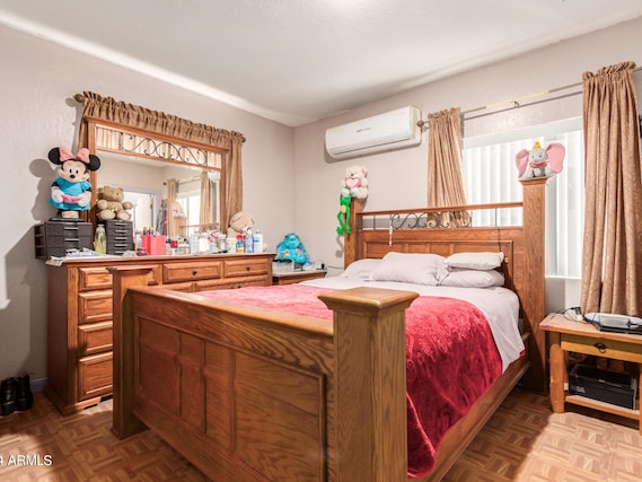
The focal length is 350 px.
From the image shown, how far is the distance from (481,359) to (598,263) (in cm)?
132

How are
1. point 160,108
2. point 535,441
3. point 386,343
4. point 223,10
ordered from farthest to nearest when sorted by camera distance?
1. point 160,108
2. point 223,10
3. point 535,441
4. point 386,343

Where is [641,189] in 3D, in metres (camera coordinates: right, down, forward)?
(2.02, -0.33, 2.16)

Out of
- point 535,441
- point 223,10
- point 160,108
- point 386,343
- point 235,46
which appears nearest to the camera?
point 386,343

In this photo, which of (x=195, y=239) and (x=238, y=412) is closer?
(x=238, y=412)

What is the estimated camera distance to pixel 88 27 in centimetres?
250

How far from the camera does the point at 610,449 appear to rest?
1.73 meters

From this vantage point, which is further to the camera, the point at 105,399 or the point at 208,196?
the point at 208,196

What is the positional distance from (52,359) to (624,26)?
454 centimetres

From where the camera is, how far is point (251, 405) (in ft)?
4.11

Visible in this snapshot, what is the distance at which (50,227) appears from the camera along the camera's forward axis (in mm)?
2437

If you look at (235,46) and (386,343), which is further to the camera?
(235,46)

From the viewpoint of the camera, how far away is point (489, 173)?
300 cm

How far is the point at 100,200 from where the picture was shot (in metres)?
2.79

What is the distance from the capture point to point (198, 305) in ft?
4.88

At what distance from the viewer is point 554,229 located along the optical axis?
2.68 metres

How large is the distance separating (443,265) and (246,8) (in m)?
2.24

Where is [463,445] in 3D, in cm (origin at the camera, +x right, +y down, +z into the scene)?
(61, 87, 148)

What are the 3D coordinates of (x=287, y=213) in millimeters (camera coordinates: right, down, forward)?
(-413, -335, 4413)

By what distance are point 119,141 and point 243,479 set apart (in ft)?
9.06

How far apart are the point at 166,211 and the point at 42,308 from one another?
1.15 m

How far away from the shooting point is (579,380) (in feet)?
6.81

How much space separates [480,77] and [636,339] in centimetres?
225
